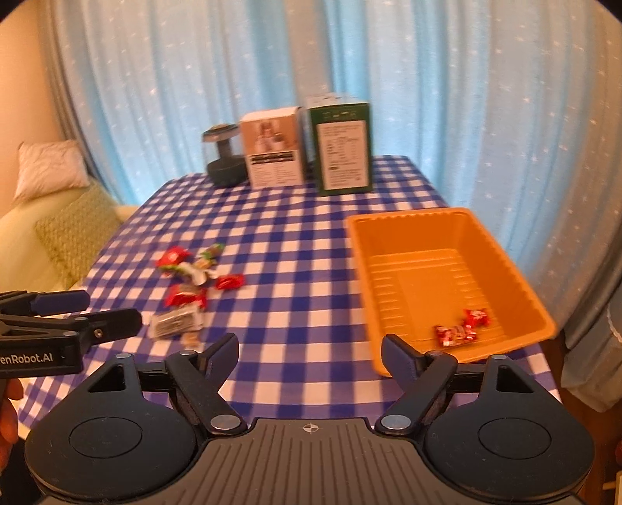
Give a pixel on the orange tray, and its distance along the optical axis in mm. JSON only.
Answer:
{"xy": [517, 279], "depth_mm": 299}

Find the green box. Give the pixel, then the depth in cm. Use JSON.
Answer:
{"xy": [343, 150], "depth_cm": 57.2}

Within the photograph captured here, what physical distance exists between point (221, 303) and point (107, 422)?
38.8cm

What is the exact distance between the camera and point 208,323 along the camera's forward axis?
1.305 ft

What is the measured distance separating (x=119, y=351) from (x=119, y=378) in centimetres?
38.4

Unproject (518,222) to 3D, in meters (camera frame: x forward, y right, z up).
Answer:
(0.836, 0.747, 0.167)

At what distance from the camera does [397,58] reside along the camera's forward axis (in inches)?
24.78

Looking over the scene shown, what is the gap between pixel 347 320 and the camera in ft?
1.231

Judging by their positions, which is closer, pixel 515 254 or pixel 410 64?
pixel 410 64

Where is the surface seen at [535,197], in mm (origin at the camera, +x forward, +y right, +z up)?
(764, 786, 248)

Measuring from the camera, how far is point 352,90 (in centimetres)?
79.0

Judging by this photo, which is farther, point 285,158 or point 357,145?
point 285,158

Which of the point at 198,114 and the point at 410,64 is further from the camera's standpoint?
the point at 198,114

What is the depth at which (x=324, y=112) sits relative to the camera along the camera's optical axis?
519mm

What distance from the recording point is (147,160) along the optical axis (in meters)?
1.173

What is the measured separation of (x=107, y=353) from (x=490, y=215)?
1.106 metres

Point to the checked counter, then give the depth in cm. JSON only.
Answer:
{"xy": [295, 248], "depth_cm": 50.7}

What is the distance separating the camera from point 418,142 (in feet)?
2.646

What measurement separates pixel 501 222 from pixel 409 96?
1.714 feet

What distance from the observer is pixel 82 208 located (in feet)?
3.460
